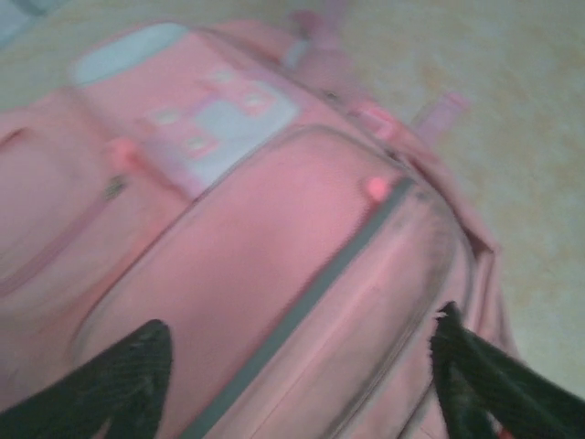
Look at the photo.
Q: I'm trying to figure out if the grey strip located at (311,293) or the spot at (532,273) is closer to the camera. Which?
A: grey strip located at (311,293)
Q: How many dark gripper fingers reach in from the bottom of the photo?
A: There are two dark gripper fingers.
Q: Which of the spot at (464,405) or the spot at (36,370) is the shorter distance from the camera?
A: spot at (464,405)
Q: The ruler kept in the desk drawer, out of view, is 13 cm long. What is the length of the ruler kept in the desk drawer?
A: The ruler in the desk drawer is 13 cm long.
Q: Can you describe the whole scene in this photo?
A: A pink backpack-like bag with grey trim fills most of the view, resting on a pale beige, mottled surface. A pale patch with pink shapes sits on the bag towards the upper left. Two dark gripper fingers reach in from the bottom edge.
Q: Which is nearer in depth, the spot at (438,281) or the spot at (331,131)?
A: spot at (438,281)
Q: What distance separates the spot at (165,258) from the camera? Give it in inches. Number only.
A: 8.5
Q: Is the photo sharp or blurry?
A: Blurry and soft
